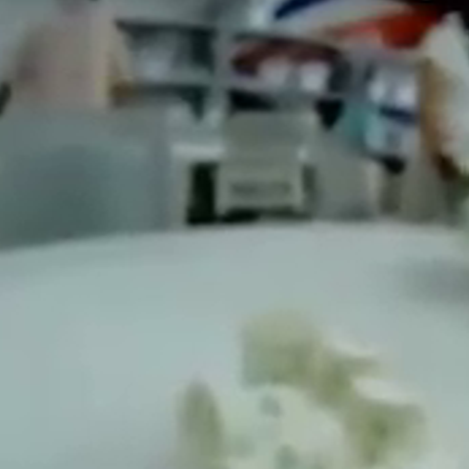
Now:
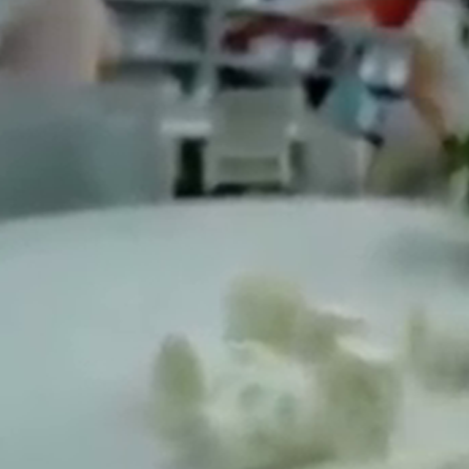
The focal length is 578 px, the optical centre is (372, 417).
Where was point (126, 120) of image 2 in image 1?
[137, 144]
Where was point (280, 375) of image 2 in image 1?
[298, 416]
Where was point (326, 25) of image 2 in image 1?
[335, 48]
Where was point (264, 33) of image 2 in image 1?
[272, 56]
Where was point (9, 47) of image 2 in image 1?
[22, 70]
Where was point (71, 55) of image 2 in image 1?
[82, 79]
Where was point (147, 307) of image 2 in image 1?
[163, 340]
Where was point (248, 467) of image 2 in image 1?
out of view
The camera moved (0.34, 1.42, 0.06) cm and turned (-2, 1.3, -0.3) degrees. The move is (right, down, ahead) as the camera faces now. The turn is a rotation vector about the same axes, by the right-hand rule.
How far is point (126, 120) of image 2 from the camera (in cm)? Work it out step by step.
In image 1: (137, 144)
Lens distortion: too large to triangulate
Estimated depth ≈ 97.3 cm
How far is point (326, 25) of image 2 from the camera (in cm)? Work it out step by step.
In image 1: (335, 48)
Lens distortion: too large to triangulate
Estimated depth ≈ 444.6 cm
